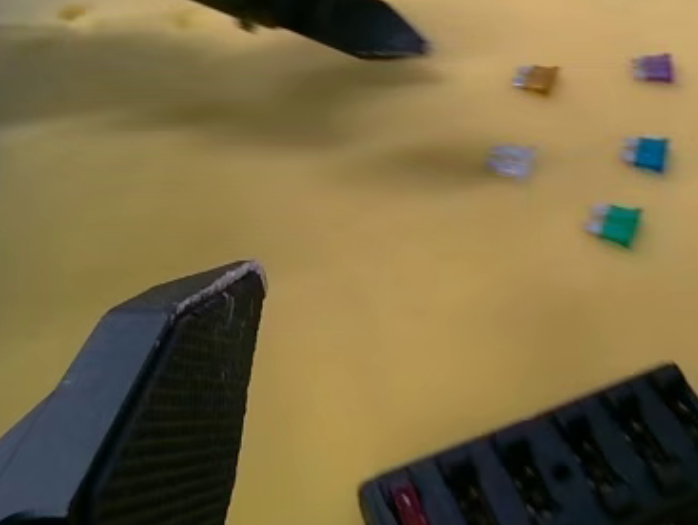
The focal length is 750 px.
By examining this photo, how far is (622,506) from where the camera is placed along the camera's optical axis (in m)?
0.172

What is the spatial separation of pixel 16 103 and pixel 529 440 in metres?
0.279

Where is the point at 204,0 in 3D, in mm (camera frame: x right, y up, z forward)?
(-57, 105, 304)

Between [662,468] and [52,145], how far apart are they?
270mm

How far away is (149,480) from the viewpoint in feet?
0.233

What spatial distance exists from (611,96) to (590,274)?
0.355 ft

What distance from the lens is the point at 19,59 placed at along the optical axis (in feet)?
1.234

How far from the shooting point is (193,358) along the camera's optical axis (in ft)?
0.263

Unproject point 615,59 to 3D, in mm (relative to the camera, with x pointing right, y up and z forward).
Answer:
(128, 97, 342)

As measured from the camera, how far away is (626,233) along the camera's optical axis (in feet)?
0.866

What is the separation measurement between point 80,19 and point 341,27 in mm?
153

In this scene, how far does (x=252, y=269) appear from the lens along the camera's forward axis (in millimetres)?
102

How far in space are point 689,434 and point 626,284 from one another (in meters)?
0.077

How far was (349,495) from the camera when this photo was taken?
0.215 meters

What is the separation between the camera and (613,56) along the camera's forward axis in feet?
1.126

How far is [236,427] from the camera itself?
0.311 ft

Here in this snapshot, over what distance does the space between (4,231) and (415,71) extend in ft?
0.597

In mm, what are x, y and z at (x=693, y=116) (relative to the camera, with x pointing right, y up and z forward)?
(151, 64, 310)
